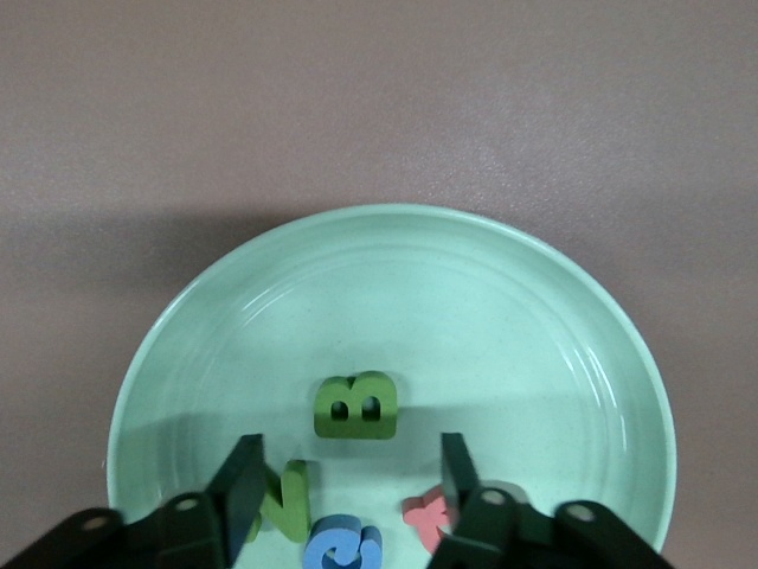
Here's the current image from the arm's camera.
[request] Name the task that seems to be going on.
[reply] Picking up or placing letter-shaped pieces on a plate.
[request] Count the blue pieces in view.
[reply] There is one blue piece.
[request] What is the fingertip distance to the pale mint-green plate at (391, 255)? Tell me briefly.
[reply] My estimate: 7.2 centimetres.
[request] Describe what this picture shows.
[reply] A black two-fingered gripper is over a pale mint-green plate holding green, blue and pinkish-red letter-like pieces, on a plain greyish-brown surface.
